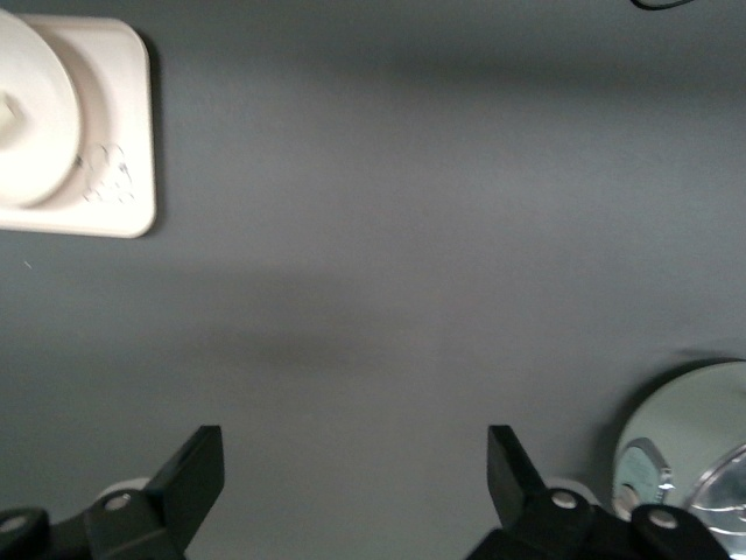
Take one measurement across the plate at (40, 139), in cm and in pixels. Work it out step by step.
Physical size ≈ 17.2 cm
Edges: (40, 37), (40, 201)
Size in pixels = 201 - 37 = 164 px
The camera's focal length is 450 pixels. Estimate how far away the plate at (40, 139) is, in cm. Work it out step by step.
Distance = focal length · physical size / size in pixels = 450 · 17.2 / 164 = 47.2 cm
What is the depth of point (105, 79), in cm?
48.1
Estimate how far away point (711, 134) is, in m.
0.44
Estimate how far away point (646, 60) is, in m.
0.43
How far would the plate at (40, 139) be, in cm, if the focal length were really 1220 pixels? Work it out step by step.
Distance = focal length · physical size / size in pixels = 1220 · 17.2 / 164 = 128.0 cm
